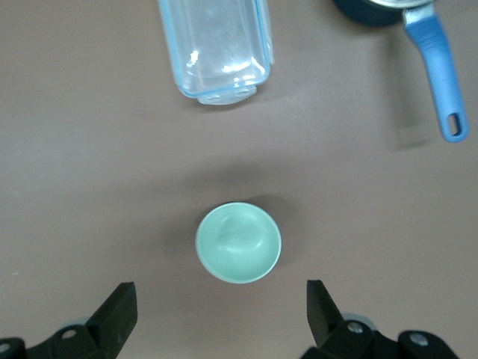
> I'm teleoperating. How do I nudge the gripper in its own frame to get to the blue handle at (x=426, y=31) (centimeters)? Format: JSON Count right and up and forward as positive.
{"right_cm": 25.0, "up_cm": 22.5, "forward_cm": 22.7}
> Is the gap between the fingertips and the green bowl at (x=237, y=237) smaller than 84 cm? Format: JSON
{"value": true}
